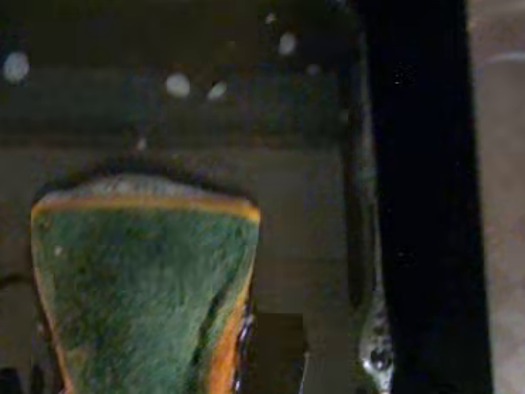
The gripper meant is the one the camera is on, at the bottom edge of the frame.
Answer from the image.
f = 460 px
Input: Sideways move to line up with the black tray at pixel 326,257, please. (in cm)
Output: 3.3 cm right.
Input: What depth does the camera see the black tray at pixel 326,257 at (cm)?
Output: About 13.3 cm.
